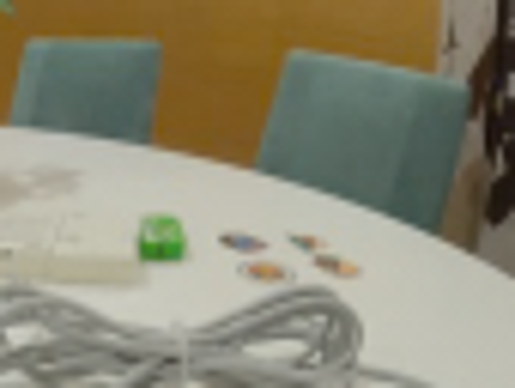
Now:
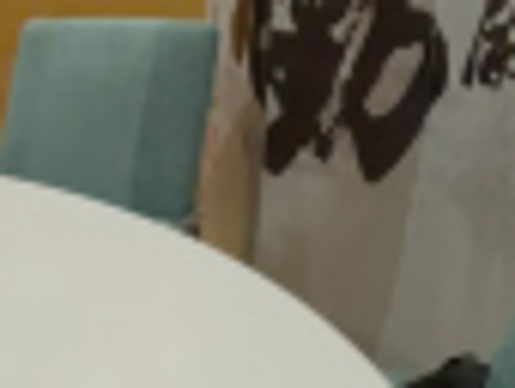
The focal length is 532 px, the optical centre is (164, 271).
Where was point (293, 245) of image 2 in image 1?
hidden
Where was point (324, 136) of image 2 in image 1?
out of view
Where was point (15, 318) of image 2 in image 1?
[399, 298]
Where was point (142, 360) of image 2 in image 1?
[499, 338]
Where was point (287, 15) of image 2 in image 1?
out of view
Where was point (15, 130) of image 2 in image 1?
[274, 149]
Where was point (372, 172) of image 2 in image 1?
out of view
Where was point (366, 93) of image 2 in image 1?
out of view
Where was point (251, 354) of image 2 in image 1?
out of view
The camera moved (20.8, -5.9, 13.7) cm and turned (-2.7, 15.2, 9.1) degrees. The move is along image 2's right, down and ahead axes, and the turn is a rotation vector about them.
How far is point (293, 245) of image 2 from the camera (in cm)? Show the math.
In image 1: hidden, so can't triangulate
Depth ≈ 122.7 cm
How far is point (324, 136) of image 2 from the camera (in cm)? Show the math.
In image 1: out of view, so can't triangulate
Depth ≈ 111.0 cm
